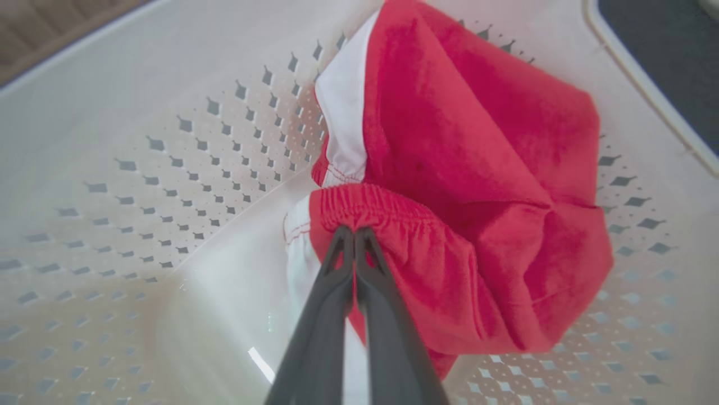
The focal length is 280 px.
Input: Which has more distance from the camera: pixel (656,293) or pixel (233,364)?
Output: Pixel (233,364)
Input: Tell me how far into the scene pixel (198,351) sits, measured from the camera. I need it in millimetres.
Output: 167 millimetres
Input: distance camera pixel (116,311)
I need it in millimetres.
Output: 155 millimetres
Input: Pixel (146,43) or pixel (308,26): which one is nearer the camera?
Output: Pixel (146,43)
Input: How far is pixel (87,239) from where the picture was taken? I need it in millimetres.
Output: 119 millimetres
